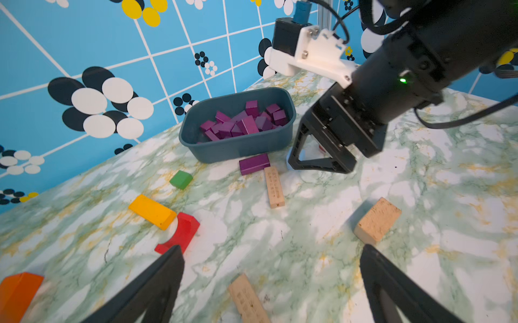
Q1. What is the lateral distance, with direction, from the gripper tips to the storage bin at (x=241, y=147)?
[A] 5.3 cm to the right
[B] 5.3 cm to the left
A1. B

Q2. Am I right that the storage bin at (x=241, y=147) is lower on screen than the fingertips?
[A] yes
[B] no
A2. B

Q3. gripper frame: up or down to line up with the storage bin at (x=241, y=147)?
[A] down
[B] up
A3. A

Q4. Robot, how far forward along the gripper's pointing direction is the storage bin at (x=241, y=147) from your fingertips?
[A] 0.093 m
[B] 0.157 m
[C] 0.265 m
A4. C

